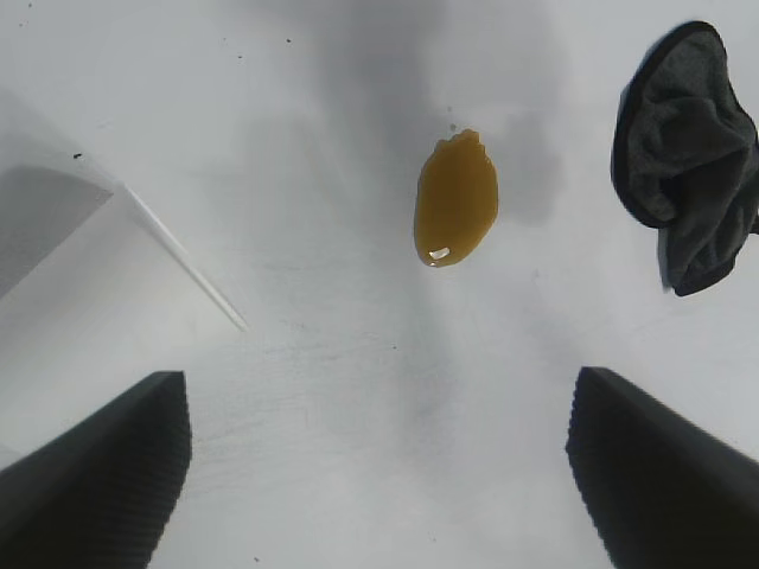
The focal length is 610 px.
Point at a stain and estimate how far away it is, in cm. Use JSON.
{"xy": [455, 198], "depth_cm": 32.4}
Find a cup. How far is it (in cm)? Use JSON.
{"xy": [53, 212], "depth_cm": 23.4}
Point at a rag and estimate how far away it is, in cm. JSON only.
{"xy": [690, 153], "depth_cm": 36.4}
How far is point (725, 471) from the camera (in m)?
0.08
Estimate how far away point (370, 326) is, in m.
0.31
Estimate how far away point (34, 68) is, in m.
0.23
